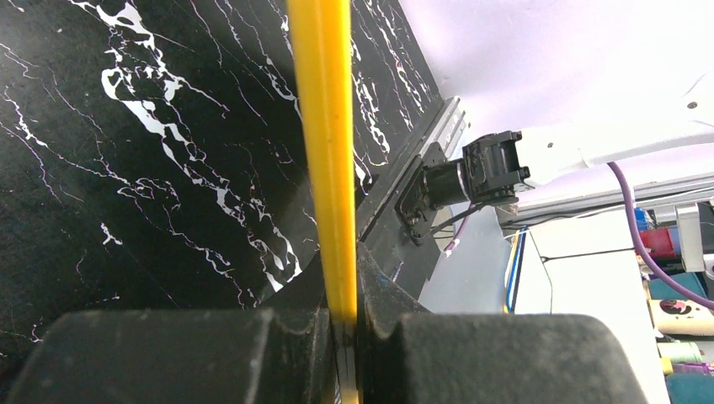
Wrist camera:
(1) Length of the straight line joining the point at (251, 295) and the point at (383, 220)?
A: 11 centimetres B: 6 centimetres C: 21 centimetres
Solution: C
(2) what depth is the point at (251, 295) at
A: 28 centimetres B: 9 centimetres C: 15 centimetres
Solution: A
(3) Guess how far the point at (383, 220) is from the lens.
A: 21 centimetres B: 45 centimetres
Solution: B
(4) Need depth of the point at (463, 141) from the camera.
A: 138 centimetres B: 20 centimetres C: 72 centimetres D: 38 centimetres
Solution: C
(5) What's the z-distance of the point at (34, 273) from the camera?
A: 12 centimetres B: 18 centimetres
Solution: B
